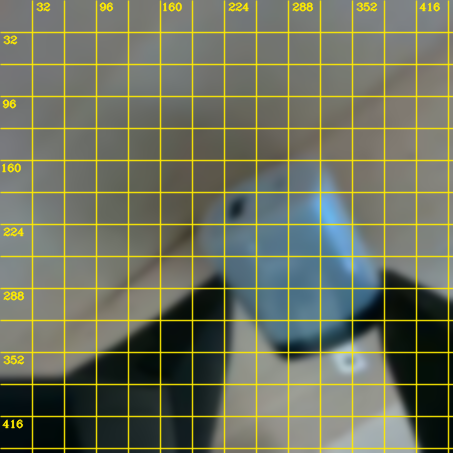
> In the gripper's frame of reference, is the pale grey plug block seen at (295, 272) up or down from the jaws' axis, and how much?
Up: 1.4 centimeters
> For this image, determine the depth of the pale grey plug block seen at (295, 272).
8.9 centimeters
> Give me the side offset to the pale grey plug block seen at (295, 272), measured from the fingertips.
Left: 0.6 centimeters
